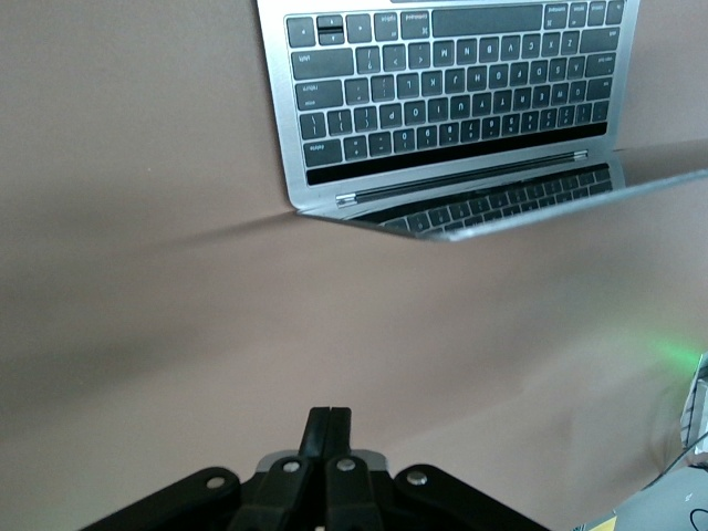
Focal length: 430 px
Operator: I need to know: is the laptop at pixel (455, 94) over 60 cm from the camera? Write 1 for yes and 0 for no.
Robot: 0
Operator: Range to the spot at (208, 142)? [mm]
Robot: 268
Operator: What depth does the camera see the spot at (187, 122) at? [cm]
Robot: 26.0
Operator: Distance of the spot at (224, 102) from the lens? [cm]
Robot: 26.3
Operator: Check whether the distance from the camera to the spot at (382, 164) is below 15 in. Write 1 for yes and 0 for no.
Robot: 1
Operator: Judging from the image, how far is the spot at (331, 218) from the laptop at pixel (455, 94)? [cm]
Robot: 12.9
